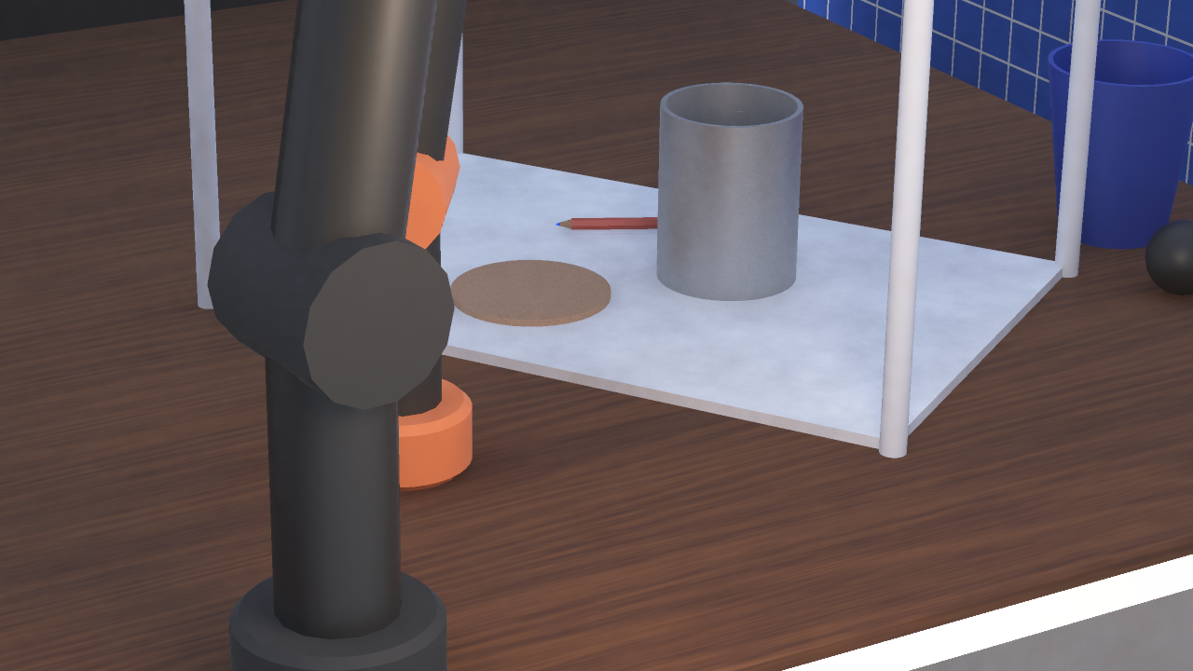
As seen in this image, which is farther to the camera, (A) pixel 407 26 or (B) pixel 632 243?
(B) pixel 632 243

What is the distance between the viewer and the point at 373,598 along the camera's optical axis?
3.869 feet

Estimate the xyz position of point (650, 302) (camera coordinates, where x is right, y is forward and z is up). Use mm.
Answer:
(30, 1597, 18)

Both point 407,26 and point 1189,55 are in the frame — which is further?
point 1189,55

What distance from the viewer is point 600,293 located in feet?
5.245

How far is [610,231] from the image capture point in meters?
1.699

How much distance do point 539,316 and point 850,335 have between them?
6.70 inches

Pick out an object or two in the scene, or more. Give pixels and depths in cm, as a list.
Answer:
- coaster [530,293]: 159.7 cm

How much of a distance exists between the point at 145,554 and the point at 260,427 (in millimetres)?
146

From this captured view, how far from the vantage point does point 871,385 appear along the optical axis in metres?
1.496

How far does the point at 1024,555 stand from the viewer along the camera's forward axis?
1.333m

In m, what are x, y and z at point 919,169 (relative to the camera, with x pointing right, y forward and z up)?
(0.155, 1.371, 0.080)

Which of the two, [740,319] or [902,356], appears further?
[740,319]

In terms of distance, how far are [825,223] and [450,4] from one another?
46.4cm

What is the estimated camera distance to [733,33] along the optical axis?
209.6 centimetres

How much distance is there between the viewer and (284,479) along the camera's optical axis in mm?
1160

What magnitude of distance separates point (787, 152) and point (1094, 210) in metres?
0.221

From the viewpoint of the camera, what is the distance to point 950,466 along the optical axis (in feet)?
4.662
